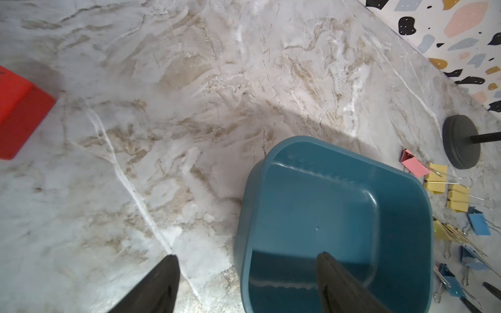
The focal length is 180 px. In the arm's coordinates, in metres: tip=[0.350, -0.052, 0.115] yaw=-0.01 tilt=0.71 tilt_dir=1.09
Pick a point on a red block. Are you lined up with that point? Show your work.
Red block: at (39, 102)
Going straight down, the gripper lands at: (213, 225)
Gap right in the picture ≈ -0.146 m
Gap up in the picture ≈ 0.102 m
Picture right, in the arm's axes = (cos(yaw), sin(yaw)) = (cos(-0.01), sin(-0.01)) = (1.000, -0.010)
Picture up, in the arm's axes = (-sin(yaw), cos(yaw)) = (0.010, 1.000)
Move = gap right × picture right + gap up × picture up = -0.146 × (1.000, -0.010) + 0.102 × (0.010, 1.000) = (-0.145, 0.103) m
Target = tip + move = (0.350, -0.052) + (-0.145, 0.103) = (0.205, 0.051) m
Distance to move = √((-0.145)² + 0.103²) = 0.178 m
Lined up (within 0.02 m)? 0.178 ≥ 0.02, so no
